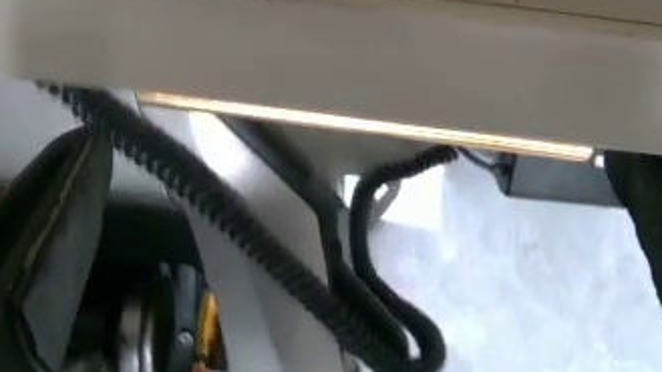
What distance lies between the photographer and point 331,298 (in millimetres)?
443

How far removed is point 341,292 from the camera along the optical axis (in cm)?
45.9

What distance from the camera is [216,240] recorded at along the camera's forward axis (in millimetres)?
406

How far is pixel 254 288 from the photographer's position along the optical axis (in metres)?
0.429

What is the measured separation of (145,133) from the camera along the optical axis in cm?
36.7

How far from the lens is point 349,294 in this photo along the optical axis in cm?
46.3

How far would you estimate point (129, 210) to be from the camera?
413 mm
